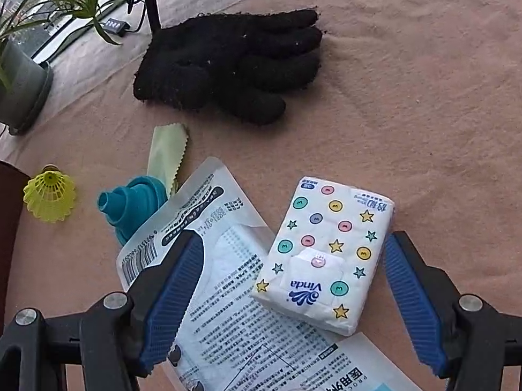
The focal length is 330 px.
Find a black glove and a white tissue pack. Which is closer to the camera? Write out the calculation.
Black glove: pixel (237, 62), depth ~ 24.9 cm
White tissue pack: pixel (328, 257), depth ~ 15.0 cm
Comparison: 15.0 < 24.9
Closer: white tissue pack
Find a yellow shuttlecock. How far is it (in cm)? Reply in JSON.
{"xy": [51, 196], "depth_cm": 28.6}
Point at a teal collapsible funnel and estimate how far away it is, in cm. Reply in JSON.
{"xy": [133, 204], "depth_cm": 22.9}
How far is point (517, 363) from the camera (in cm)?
5.7
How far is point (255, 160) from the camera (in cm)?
23.3
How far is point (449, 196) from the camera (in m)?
0.172
